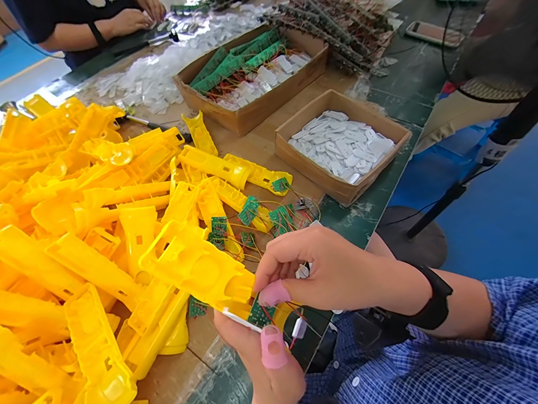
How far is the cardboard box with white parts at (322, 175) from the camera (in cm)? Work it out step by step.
Edge pixels: (295, 113), (378, 176)
True size ≈ 22.5 cm
Apparent size = √((378 - 295)² + (176 - 113)²) = 104 px
Focal length ≈ 230 px
Depth = focal length × true size / apparent size = 230 × 22.5 / 104 = 49.8 cm
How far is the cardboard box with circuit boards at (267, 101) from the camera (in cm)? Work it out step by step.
Edge pixels: (205, 114), (307, 34)
True size ≈ 35.1 cm
Apparent size = √((307 - 205)² + (114 - 34)²) = 130 px
Depth = focal length × true size / apparent size = 230 × 35.1 / 130 = 62.1 cm
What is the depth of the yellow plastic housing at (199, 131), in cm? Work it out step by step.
Edge pixels: (199, 111), (217, 156)
True size ≈ 11.9 cm
Apparent size = √((217 - 199)² + (156 - 111)²) = 48 px
Depth = focal length × true size / apparent size = 230 × 11.9 / 48 = 57.0 cm
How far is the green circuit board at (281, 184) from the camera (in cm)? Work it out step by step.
Edge pixels: (273, 190), (290, 183)
True size ≈ 3.6 cm
Apparent size = √((290 - 273)² + (190 - 183)²) = 18 px
Depth = focal length × true size / apparent size = 230 × 3.6 / 18 = 46.0 cm
